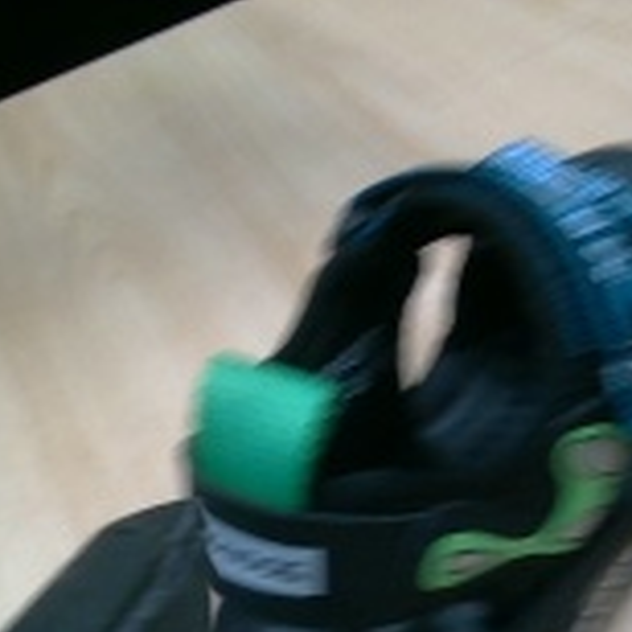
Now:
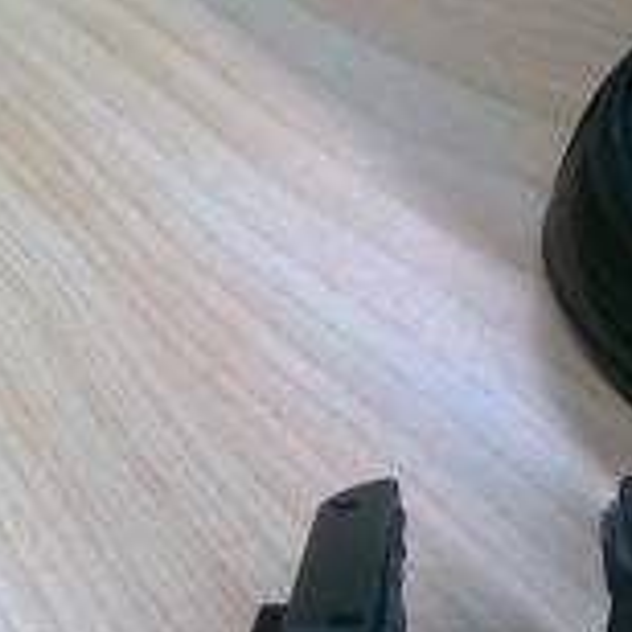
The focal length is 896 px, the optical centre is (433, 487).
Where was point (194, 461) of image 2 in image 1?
out of view
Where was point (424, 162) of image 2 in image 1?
out of view
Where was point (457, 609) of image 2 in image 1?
out of view
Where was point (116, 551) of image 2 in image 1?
out of view
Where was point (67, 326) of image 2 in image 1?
out of view
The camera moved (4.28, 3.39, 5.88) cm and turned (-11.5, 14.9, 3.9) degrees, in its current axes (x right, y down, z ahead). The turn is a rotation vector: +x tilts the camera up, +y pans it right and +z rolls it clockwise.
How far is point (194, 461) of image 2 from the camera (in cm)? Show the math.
In image 1: out of view, so can't triangulate
Estimated depth ≈ 12.8 cm
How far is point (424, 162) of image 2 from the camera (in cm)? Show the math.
In image 1: out of view, so can't triangulate
Estimated depth ≈ 15.4 cm
